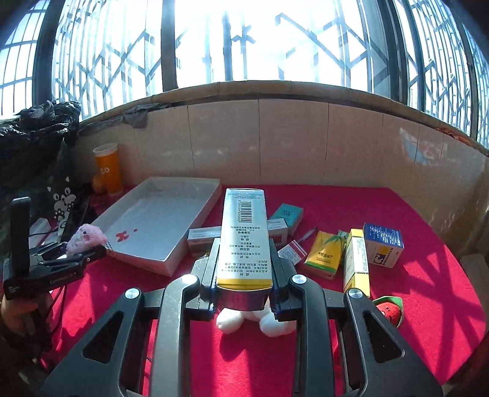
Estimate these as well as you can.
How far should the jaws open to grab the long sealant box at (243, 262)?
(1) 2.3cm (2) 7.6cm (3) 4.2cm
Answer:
1
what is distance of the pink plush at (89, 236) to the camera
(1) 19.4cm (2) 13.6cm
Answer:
1
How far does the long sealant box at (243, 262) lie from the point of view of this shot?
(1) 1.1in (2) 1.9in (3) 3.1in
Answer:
3
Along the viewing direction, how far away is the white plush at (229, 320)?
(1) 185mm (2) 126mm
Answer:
1
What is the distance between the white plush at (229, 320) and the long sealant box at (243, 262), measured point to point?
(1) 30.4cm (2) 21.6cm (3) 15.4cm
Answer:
3
